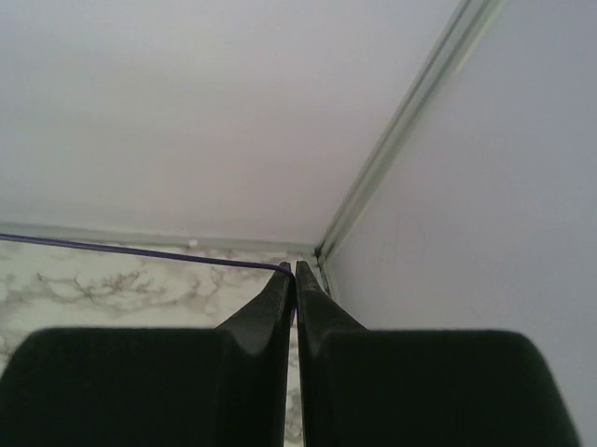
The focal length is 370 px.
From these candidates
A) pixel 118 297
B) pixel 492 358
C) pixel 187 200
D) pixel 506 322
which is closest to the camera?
pixel 492 358

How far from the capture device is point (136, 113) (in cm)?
52.8

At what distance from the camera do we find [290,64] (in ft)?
1.703

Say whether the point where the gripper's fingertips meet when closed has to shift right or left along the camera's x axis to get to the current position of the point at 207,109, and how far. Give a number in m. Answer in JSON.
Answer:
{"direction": "left", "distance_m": 0.133}

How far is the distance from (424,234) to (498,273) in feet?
0.458

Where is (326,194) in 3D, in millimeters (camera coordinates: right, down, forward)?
(53, -62, 729)

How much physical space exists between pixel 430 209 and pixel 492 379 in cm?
55.7

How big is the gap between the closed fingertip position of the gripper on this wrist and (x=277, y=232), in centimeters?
63.8

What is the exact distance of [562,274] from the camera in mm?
371

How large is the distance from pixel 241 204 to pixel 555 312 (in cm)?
51.7

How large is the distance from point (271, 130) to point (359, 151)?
16.9 cm

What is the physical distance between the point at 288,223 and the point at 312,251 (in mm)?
98

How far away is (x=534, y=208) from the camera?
1.326ft

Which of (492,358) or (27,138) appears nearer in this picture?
(492,358)

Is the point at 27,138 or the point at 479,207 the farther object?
the point at 27,138

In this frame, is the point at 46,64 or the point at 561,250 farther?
the point at 46,64

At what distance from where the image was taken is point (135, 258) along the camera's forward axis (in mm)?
648

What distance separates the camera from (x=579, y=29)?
1.237ft

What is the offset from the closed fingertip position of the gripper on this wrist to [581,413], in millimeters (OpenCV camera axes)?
(273, 161, 196)

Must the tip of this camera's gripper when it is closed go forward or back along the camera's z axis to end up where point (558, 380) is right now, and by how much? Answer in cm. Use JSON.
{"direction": "forward", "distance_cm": 21.6}

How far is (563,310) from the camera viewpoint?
1.201 ft

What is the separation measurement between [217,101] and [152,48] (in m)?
0.109

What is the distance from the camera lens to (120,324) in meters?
0.560

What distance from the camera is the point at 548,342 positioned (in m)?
0.378

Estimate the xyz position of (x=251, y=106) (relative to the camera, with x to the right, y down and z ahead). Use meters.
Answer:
(-0.075, -0.181, 0.556)

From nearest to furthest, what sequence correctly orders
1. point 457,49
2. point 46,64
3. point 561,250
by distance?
point 561,250
point 46,64
point 457,49

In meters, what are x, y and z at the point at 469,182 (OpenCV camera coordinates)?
(0.228, -0.058, 0.491)
